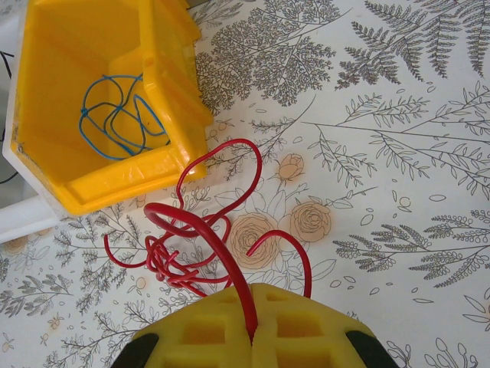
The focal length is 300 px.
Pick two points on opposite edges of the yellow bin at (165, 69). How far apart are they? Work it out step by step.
Actual span ≈ 13.7 cm
Edges: (14, 107), (206, 107)
Span in the image = 206 - 14 = 192 px
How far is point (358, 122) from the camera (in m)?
0.195
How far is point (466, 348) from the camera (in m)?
0.145
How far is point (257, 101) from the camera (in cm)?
23.0
